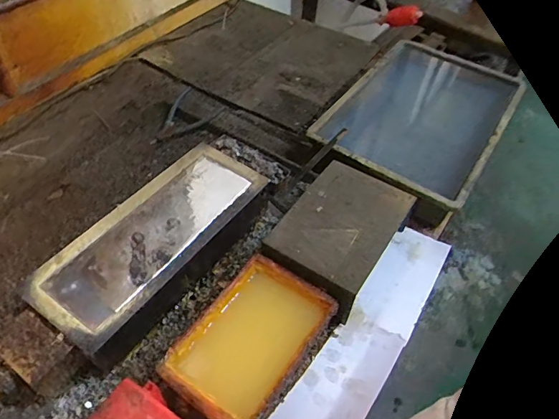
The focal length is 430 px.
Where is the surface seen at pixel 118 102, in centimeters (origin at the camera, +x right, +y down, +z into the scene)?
(-33.7, -22.3, 90.8)

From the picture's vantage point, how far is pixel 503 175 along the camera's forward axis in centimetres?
159.6

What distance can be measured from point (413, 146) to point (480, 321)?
0.854 meters

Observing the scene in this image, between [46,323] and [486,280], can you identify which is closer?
[46,323]

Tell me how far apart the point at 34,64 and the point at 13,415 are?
660mm

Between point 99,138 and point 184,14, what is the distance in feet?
1.522

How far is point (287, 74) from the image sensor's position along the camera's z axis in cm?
98.0

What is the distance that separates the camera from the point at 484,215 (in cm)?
160.9

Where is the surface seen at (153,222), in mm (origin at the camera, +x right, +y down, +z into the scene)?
(-174, 17, 600)

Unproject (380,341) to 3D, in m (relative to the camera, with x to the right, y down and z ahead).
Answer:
(0.134, 0.175, 0.576)

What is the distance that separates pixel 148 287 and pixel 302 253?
19.8 centimetres

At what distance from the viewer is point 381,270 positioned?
0.669 meters

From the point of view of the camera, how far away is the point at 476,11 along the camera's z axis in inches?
42.42

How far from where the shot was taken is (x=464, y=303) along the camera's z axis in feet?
4.629

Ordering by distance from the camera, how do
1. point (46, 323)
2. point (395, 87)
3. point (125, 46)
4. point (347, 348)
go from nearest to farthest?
point (46, 323) < point (347, 348) < point (395, 87) < point (125, 46)

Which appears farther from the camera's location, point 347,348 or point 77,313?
point 347,348

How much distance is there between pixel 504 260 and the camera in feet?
4.843

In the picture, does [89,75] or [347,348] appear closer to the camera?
[347,348]

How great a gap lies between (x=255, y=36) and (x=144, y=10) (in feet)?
0.899

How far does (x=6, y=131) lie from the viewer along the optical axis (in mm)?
847

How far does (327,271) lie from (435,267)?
0.200 m

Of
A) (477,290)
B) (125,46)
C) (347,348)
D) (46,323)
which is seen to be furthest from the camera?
(477,290)

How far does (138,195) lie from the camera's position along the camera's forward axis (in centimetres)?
62.3
